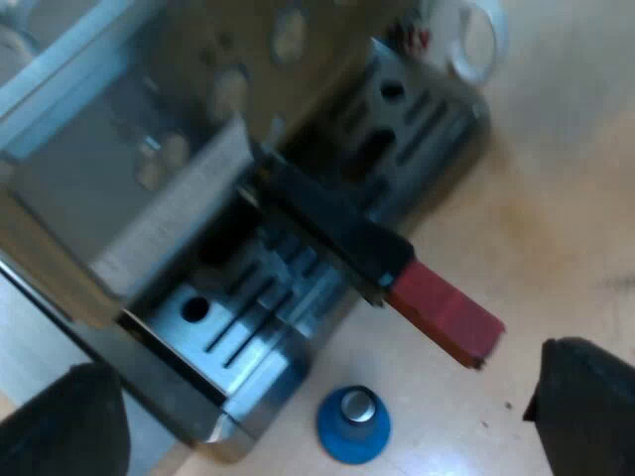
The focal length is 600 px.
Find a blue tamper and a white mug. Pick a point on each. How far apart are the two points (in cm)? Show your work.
Blue tamper: at (353, 426), depth ≈ 35.9 cm
White mug: at (474, 40), depth ≈ 52.0 cm
Gap in the image plane ≈ 30.8 cm
Depth gap = 52.0 − 35.9 = 16.1 cm
Distance = √(gap in the image plane² + depth gap²) = √(30.8² + 16.1²) = 34.8 cm
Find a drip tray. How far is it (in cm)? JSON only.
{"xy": [248, 317], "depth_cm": 38.9}
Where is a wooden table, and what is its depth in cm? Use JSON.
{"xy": [556, 198], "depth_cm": 48.8}
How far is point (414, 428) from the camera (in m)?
0.42
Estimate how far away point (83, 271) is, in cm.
18.4
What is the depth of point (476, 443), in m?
0.41
